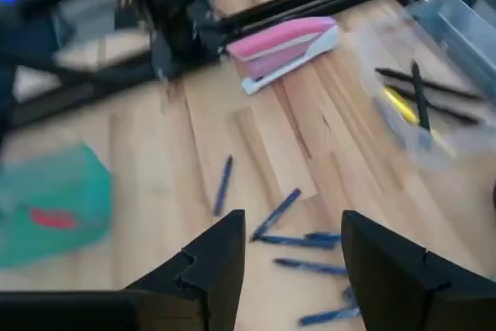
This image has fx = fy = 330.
If the gripper's fingertips can go 17 cm, is the blue crayon at (319, 268) too far away to reach in a straight line?
(A) No (B) Yes
B
Looking at this image, if the gripper moves 40 cm forward, will the fingertips stop short of the blue pen at (287, 201)?
(A) Yes (B) No
B
With the blue crayon at (319, 268) as the fixed target, is the blue pen at (287, 201) moved down or up in the image?
(A) down (B) up
A
